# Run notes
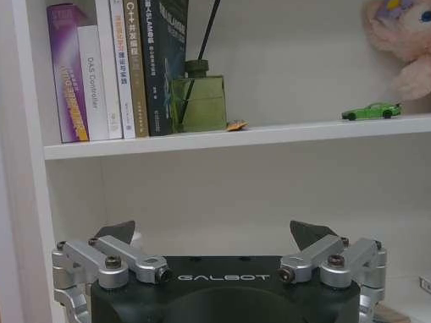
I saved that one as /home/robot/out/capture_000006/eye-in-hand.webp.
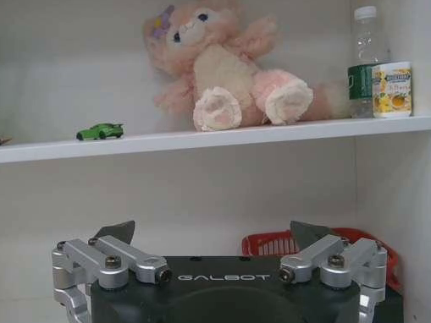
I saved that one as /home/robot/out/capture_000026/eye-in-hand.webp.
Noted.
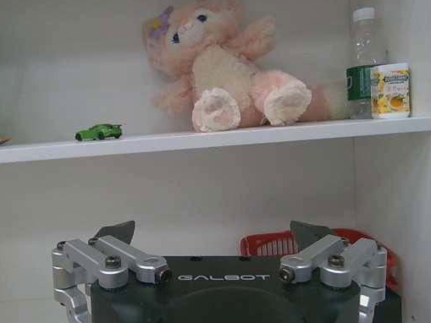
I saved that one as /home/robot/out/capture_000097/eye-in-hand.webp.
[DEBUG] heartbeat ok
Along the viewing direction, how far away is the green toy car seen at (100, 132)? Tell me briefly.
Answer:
About 19.7 in.
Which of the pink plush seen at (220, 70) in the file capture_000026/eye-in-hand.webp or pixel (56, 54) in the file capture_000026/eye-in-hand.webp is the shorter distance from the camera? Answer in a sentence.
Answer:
The pink plush seen at (220, 70) in the file capture_000026/eye-in-hand.webp is in front.
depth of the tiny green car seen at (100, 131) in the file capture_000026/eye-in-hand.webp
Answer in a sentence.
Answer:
The camera is 19.7 in from the tiny green car seen at (100, 131) in the file capture_000026/eye-in-hand.webp.
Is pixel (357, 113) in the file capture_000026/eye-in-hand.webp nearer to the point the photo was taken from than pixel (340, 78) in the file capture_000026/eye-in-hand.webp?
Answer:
Yes.
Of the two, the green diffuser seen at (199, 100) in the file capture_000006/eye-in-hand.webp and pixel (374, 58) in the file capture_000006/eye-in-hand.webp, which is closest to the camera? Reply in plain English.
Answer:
The green diffuser seen at (199, 100) in the file capture_000006/eye-in-hand.webp, I think.
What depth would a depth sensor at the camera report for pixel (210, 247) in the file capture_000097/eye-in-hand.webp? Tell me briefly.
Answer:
Looks like 28.2 in.
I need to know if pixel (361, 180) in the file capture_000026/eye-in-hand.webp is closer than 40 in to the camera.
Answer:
Yes.
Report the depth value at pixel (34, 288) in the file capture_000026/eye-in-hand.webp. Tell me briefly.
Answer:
It's about 28.1 in away.
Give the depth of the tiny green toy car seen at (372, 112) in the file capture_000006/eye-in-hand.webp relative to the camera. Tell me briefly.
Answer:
Its depth is about 20.1 in.
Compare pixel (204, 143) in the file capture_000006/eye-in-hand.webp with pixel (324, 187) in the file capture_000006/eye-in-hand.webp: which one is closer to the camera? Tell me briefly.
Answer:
Pixel (204, 143) in the file capture_000006/eye-in-hand.webp is the nearer one.
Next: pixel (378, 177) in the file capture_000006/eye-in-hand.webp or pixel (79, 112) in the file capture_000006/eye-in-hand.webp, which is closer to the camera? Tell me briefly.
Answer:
Pixel (79, 112) in the file capture_000006/eye-in-hand.webp is closest.
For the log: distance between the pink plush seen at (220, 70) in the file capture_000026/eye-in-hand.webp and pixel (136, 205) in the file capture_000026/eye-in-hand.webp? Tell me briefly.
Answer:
Roughly 13.1 in.
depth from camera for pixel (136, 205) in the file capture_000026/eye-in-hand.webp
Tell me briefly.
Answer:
Roughly 27.5 in.
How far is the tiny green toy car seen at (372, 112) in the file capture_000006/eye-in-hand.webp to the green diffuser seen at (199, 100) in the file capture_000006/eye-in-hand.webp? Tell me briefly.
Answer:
Estimated: 10.4 in.
